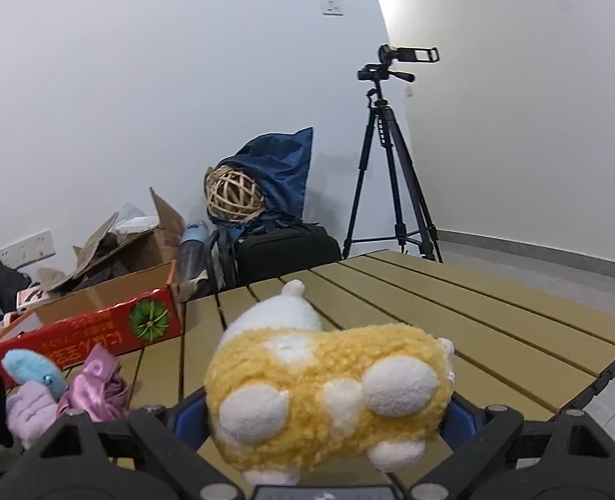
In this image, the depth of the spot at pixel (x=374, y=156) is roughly 135 centimeters.
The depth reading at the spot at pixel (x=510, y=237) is 222 centimeters.
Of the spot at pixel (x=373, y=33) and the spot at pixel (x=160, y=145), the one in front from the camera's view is the spot at pixel (x=160, y=145).
